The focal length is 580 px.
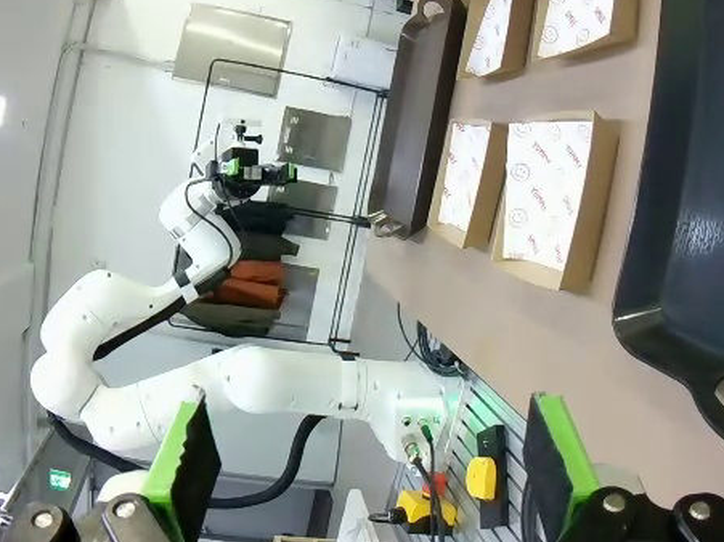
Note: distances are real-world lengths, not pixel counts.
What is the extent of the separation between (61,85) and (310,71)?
1.928m

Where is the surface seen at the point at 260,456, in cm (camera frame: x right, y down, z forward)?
(-77.5, 143.4, 429.5)

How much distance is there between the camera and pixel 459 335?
2.223ft

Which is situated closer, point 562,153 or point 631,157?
point 631,157

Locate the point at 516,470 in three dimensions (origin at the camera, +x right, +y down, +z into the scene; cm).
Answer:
(21.4, 27.9, 76.1)

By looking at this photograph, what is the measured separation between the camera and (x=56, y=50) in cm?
350.1

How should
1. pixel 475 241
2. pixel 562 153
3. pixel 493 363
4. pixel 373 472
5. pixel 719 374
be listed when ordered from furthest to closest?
pixel 373 472 → pixel 475 241 → pixel 493 363 → pixel 562 153 → pixel 719 374

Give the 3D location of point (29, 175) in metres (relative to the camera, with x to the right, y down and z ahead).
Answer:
(-2.319, -0.648, 3.566)

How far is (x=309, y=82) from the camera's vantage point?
4.340 meters

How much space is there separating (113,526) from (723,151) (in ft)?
1.202

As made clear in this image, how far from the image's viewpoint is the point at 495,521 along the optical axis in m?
0.760

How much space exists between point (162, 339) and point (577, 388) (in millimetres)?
4240

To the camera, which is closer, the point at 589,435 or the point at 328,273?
the point at 589,435

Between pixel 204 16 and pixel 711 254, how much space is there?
4548 millimetres

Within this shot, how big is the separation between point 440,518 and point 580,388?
557 mm

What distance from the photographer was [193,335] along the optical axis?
4307mm

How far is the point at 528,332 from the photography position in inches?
20.80

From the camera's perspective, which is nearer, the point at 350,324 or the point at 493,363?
the point at 493,363

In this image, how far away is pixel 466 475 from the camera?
2.710 feet

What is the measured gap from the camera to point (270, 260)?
4.015m

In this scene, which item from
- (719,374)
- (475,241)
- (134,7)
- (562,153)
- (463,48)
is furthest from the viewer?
(134,7)

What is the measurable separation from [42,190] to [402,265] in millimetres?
3845

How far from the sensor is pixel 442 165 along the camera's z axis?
774 millimetres
